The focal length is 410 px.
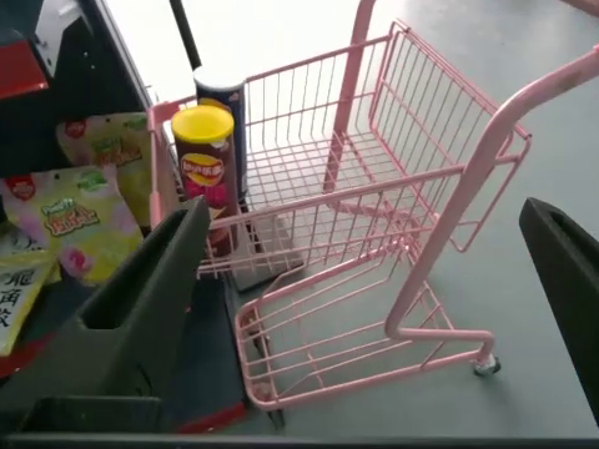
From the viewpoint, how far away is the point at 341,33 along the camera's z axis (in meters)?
2.52

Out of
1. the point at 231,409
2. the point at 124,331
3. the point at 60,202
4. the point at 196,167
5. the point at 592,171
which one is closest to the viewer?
the point at 124,331

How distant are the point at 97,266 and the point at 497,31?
8.395 ft

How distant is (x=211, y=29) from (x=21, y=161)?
1.97 meters

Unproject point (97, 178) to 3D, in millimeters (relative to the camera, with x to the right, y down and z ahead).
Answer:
(-292, -66, 620)

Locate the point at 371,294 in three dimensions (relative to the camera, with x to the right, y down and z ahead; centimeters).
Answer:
(22.0, 21.6, 123.5)

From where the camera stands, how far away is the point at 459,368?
1.08 metres

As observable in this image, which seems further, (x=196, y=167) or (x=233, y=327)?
(x=233, y=327)

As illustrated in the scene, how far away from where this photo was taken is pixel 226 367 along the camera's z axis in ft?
3.29

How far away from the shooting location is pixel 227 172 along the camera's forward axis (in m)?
0.50

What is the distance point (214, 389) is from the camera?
0.97 m

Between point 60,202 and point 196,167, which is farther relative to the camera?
point 60,202

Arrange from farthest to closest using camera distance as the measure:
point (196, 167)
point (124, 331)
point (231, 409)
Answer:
point (231, 409) → point (196, 167) → point (124, 331)

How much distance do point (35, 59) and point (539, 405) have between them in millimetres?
1214

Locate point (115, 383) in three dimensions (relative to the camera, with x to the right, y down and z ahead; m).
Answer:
(-0.031, 0.027, 0.072)

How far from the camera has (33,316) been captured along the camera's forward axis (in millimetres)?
696

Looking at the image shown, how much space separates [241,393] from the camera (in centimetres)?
96.4

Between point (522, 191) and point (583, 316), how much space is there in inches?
63.36

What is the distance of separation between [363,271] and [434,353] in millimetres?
320

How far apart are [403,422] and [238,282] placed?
0.61 m

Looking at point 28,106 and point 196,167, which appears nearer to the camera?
point 196,167

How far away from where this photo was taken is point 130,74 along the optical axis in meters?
0.73

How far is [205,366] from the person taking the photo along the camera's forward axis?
1013 millimetres
